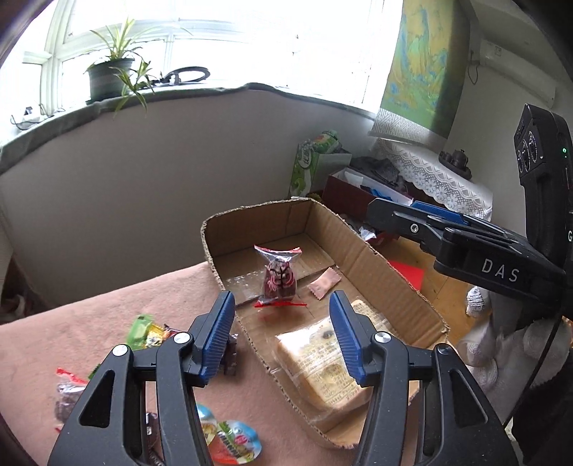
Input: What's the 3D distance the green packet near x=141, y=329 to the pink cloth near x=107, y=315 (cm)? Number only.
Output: 6
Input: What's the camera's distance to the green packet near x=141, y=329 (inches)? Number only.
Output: 7
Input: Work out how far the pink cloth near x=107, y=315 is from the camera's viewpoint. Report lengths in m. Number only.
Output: 0.18
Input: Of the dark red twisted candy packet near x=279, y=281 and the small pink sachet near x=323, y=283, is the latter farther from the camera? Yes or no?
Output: Yes.
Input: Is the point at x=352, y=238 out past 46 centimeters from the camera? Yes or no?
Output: No.
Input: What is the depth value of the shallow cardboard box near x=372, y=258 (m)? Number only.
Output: 0.25
